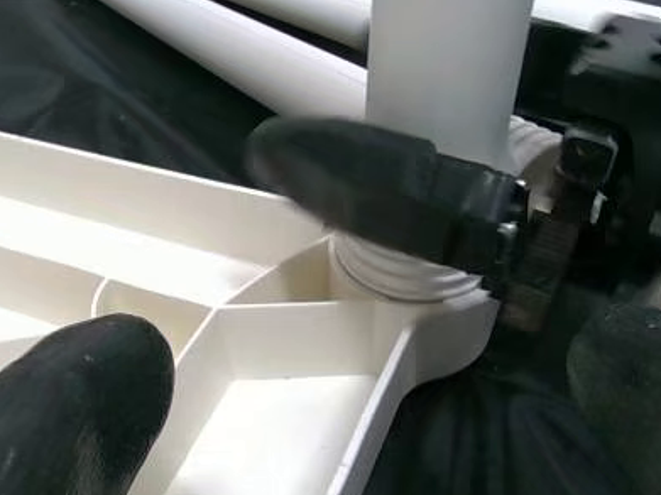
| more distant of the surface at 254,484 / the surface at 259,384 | the surface at 259,384 |
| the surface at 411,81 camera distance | 16 cm |
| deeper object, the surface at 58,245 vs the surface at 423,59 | the surface at 58,245 |
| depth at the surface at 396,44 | 16 cm |
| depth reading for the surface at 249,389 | 19 cm |
